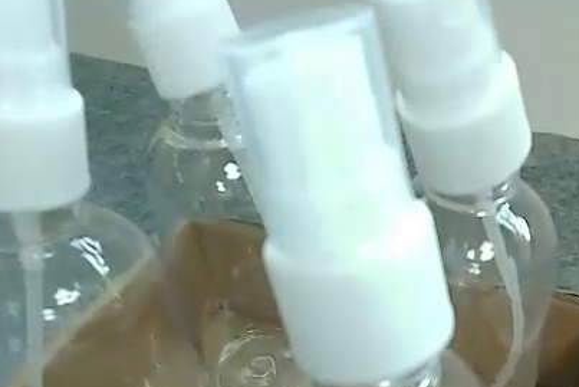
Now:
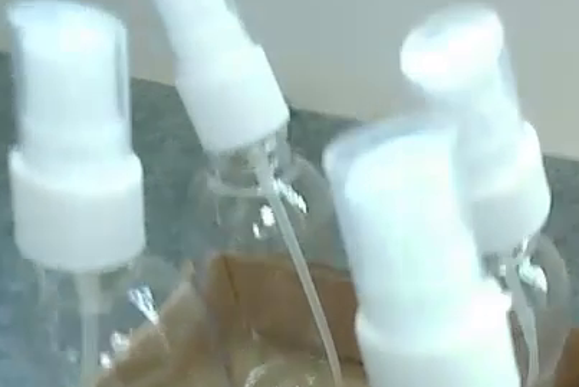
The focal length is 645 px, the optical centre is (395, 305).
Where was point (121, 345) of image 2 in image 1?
[69, 302]
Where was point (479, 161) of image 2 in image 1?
[449, 84]
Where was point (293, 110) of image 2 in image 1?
hidden
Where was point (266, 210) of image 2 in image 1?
[232, 168]
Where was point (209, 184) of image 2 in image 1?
[169, 138]
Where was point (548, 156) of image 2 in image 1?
[535, 130]
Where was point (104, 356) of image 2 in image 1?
[49, 312]
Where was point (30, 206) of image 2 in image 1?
out of view
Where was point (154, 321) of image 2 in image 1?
[104, 276]
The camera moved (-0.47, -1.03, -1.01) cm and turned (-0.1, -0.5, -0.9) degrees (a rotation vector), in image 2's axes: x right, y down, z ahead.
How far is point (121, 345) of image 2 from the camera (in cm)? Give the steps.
Match in image 1: (69, 302)
Lens distortion: small
Corrected for the turn = (69, 302) rotated by (0.1, 0.5, 0.9) degrees = (76, 296)
Disparity in y = 296 − 345 = -49 px
Pixels from centre = 296 − 305 = -9 px
Depth = (focal length × move down − pixels from centre × move ahead) / disparity = (645 × (-1.03) − (-9) × (-1.01)) / (-49) = (-664.35 − 9.09) / (-49) = -673.44 / (-49) = 13.7 cm
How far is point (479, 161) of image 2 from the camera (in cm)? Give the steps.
Match in image 1: (449, 84)
Lens distortion: small
Corrected for the turn = (449, 84) rotated by (0.1, 0.5, 0.9) degrees = (458, 83)
Disparity in y = 83 − 161 = -78 px
Pixels from centre = 83 − 305 = -222 px
Depth = (focal length × move down − pixels from centre × move ahead) / disparity = (645 × (-1.03) − (-222) × (-1.01)) / (-78) = (-664.35 − 224.22) / (-78) = -888.57 / (-78) = 11.4 cm
